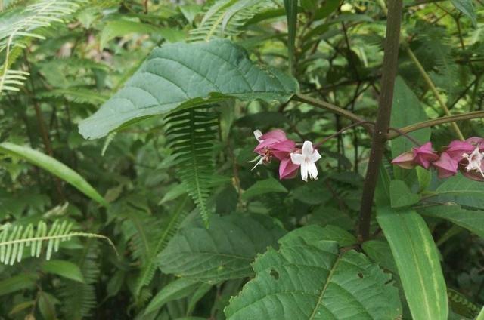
Question: Can you tell me whether the branch at <330, 108> or the white flower at <307, 161> is the bigger object?
A: the white flower
B: the branch
Answer: B

Question: Width of the white flower at <307, 161> please.
A: 54 mm
B: 32 mm
C: 18 mm
Answer: C

Question: The broad green leaf at <188, 84> length?
A: 262 mm
B: 152 mm
Answer: B

